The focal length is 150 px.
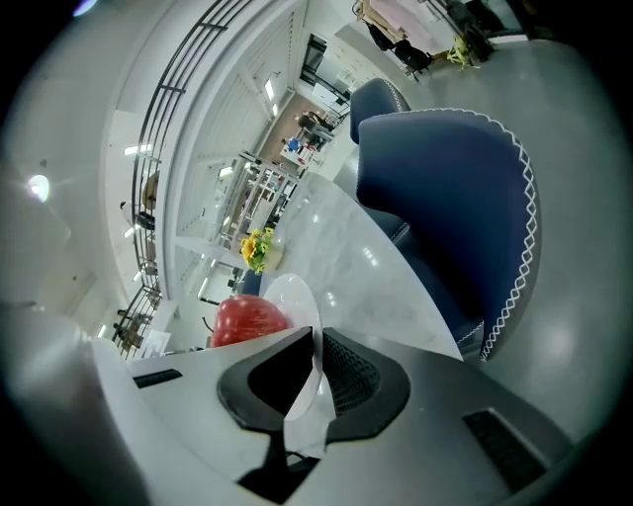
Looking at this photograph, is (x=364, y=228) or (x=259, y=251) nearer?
(x=364, y=228)

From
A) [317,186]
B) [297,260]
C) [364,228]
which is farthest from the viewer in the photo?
[317,186]

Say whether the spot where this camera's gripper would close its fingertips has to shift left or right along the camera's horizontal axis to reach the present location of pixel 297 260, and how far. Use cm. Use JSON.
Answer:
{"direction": "left", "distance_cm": 5.8}

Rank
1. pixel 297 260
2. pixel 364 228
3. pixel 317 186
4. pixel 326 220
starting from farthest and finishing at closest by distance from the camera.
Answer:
pixel 317 186
pixel 297 260
pixel 326 220
pixel 364 228

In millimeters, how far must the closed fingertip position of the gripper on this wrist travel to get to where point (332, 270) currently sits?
184

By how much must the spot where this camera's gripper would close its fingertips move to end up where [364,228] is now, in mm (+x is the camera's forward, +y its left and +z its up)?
(141, -86, 103)

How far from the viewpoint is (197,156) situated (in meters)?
2.210

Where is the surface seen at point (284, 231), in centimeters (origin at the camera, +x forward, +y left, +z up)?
(76.3, 17.5, 13.8)

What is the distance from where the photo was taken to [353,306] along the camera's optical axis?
20.9 centimetres

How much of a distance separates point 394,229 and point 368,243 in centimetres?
15.1

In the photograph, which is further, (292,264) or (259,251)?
(259,251)

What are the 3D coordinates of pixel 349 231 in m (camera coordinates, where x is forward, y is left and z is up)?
(0.281, -0.060, 0.051)

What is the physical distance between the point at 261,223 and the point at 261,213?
194 millimetres

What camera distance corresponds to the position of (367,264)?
0.215 metres

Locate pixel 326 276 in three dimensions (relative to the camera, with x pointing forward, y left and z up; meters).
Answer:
(0.295, -0.018, -0.036)

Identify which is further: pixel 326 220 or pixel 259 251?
pixel 259 251

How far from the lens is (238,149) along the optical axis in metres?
4.096

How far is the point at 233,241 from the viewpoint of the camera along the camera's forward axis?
2.847 m

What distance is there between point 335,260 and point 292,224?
1.475 feet

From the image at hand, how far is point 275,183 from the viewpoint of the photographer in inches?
103.00

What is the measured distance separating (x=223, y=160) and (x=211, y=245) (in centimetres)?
240.9

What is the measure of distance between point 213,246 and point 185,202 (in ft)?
4.201

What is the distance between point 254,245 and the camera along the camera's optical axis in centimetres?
56.6

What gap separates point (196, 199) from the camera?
3140mm

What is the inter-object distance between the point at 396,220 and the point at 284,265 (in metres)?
0.409

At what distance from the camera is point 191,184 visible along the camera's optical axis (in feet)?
8.291
